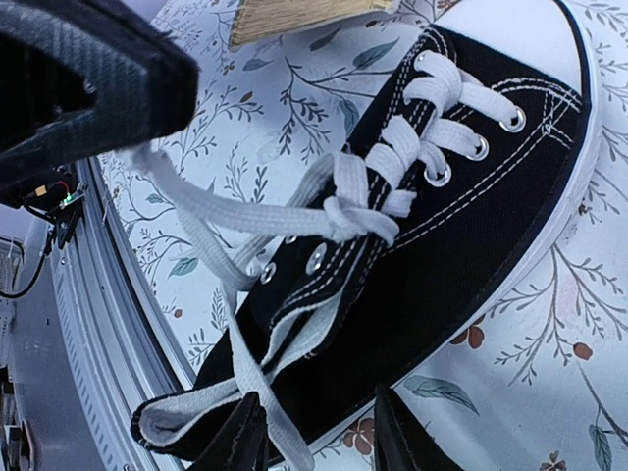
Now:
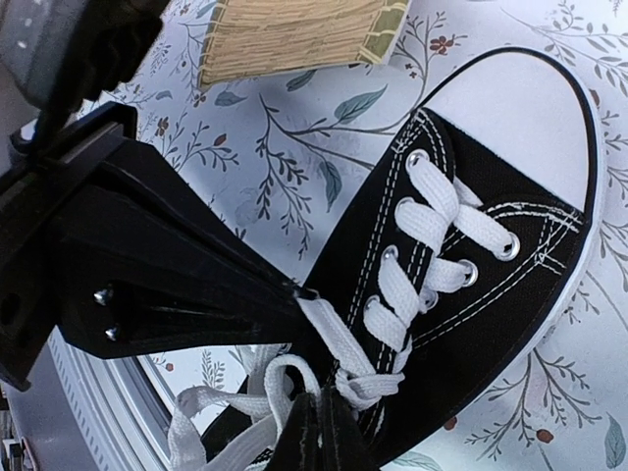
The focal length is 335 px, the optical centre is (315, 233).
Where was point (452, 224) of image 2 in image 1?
[458, 100]
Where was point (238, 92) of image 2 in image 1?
[265, 58]
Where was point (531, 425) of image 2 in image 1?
[566, 338]
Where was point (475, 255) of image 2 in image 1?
[484, 129]
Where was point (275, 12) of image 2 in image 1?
out of view
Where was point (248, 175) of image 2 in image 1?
[272, 121]
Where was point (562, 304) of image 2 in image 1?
[578, 182]
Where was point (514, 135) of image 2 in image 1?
[507, 35]
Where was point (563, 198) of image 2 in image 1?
[560, 79]
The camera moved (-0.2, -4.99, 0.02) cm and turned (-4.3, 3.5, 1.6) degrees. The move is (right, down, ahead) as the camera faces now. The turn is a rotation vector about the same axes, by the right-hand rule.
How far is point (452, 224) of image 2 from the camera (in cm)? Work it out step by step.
Same point in image 1: (458, 100)
Lens distortion: too large to triangulate
Depth by eye ≈ 9.9 cm
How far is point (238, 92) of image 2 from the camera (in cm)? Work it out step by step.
Same point in image 1: (265, 58)
Lens distortion: too large to triangulate
Depth by eye ≈ 21.3 cm
